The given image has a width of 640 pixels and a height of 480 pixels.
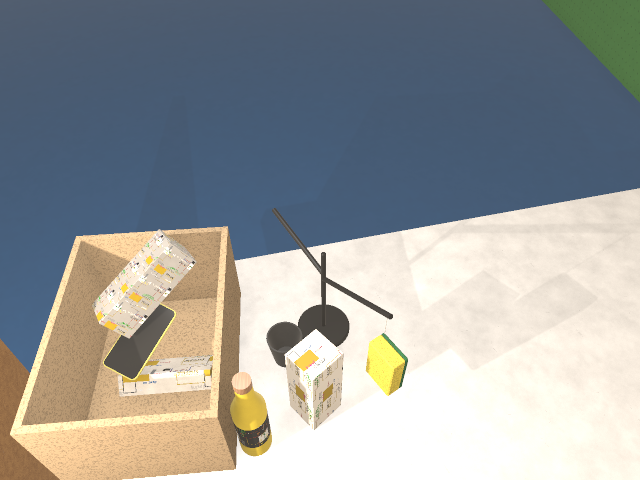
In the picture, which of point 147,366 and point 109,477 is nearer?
point 109,477

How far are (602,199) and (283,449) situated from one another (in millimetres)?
1083

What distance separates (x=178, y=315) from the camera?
1.142m

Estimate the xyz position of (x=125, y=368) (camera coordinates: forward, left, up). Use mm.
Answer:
(941, 360, -238)

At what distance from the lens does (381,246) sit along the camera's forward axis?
1286 mm

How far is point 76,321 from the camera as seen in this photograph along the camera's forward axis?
0.960 meters

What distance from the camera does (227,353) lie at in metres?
0.905

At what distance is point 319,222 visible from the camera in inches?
95.54

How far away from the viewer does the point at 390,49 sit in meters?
3.609

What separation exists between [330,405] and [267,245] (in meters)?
1.427

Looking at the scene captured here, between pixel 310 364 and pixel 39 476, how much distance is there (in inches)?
39.05

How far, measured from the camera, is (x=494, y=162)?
272.9cm

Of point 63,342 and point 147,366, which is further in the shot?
point 147,366

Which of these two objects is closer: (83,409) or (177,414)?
(177,414)

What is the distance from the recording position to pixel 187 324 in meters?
1.126

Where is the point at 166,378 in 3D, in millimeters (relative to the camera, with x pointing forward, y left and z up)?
(948, 286, -258)

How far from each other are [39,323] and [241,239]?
891mm

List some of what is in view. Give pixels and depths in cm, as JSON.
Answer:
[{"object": "box", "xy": [143, 284], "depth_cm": 92.3}]
